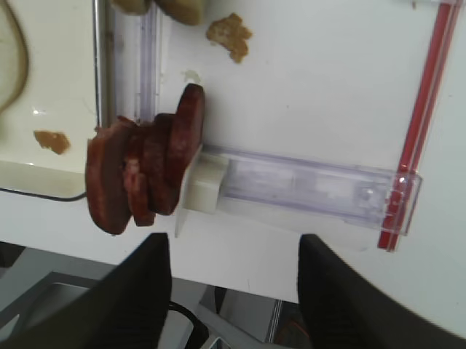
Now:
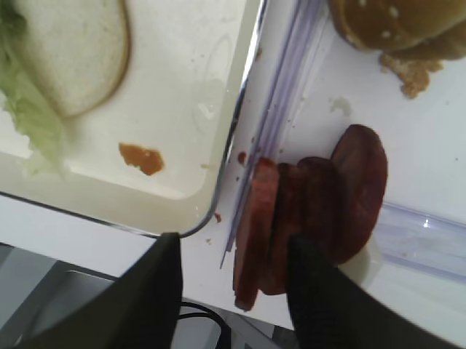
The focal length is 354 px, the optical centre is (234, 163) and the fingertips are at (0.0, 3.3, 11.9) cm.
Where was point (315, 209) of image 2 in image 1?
[149, 144]
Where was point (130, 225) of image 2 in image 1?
[42, 193]
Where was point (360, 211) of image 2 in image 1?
[176, 139]
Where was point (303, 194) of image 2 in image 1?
[144, 136]
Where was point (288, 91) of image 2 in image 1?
[148, 71]
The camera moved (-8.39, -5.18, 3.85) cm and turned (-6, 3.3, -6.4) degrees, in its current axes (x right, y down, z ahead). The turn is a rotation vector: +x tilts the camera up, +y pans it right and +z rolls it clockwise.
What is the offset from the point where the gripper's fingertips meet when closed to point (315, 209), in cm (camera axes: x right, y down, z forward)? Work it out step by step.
In image 1: (149, 144)
Lens distortion: small
Without the rotation = (149, 144) rotated by (6, -3.3, 6.4) degrees = (131, 95)
Parallax in x = 131 − 315 = -184 px
Pixels from centre = 131 − 234 = -103 px
Depth = (focal length × move right − pixels from centre × move ahead) ÷ parallax = (354 × (-8.39) − (-103) × 3.85) ÷ (-184) = (-2970.06 − (-396.55)) ÷ (-184) = -2573.51 ÷ (-184) = 14.0 cm
Right of the camera = (x − centre x) × depth ÷ focal length = (315 − 234) × 14.0 ÷ 354 = 3.2 cm
Down from the camera = (y − centre y) × depth ÷ focal length = (209 − 163) × 14.0 ÷ 354 = 1.8 cm
Offset = (right, down, depth) − fingertips = (3.2, 1.8, 14.0) − (0.0, 3.3, 11.9) = (3.2, -1.5, 2.1) cm
Between the fingers? no
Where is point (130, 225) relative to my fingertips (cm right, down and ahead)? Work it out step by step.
In image 1: (42, 193)
Lens distortion: small
Without the rotation = (42, 193) rotated by (6, -3.3, 6.4) degrees = (15, 133)
Parallax in x = 15 − 130 = -115 px
Pixels from centre = 15 − 234 = -219 px
Depth = (focal length × move right − pixels from centre × move ahead) ÷ parallax = (354 × (-8.39) − (-219) × 3.85) ÷ (-115) = (-2970.06 − (-843.15)) ÷ (-115) = -2126.91 ÷ (-115) = 18.5 cm
Right of the camera = (x − centre x) × depth ÷ focal length = (130 − 234) × 18.5 ÷ 354 = -5.4 cm
Down from the camera = (y − centre y) × depth ÷ focal length = (225 − 163) × 18.5 ÷ 354 = 3.2 cm
Offset = (right, down, depth) − fingertips = (-5.4, 3.2, 18.5) − (0.0, 3.3, 11.9) = (-5.4, -0.1, 6.6) cm
Between the fingers? no
